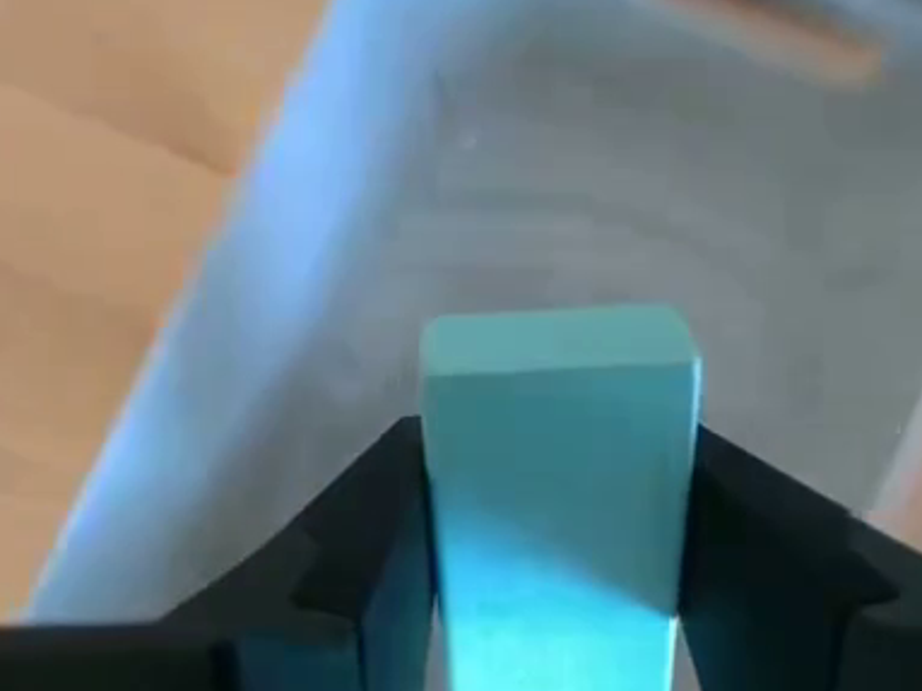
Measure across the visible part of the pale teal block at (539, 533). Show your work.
Physical span ≈ 2.8 cm
Edges: (436, 533), (682, 533)
Apparent span = 682 - 436 = 246 px
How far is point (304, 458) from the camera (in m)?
0.185
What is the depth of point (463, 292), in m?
0.188
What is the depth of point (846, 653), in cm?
5.8
